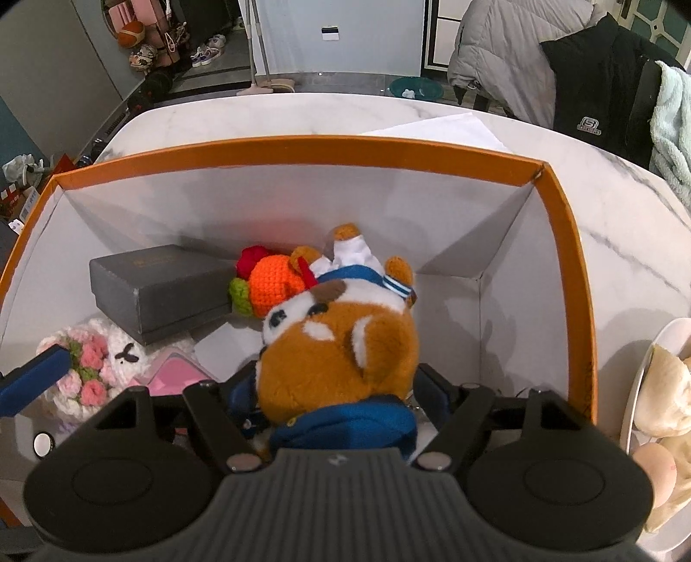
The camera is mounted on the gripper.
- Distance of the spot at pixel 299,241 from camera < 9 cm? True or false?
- False
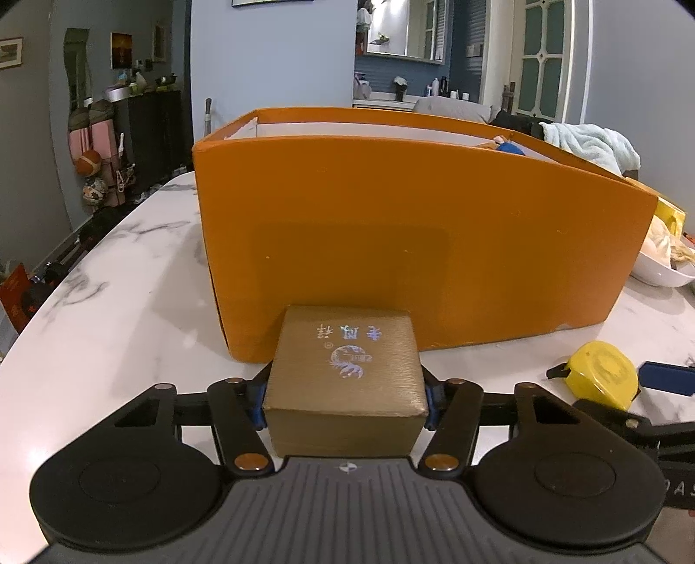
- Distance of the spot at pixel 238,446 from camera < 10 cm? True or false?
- True
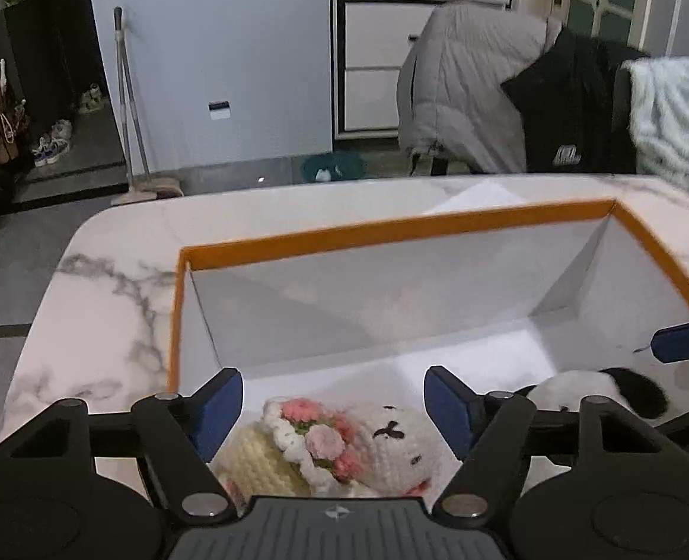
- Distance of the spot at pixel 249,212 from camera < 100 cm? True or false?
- True
